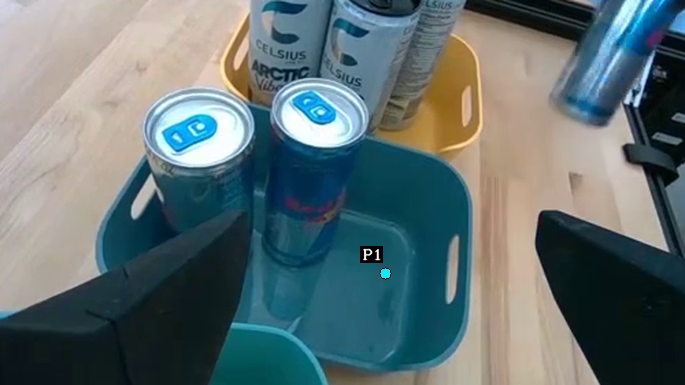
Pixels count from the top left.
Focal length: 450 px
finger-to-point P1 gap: 235 mm
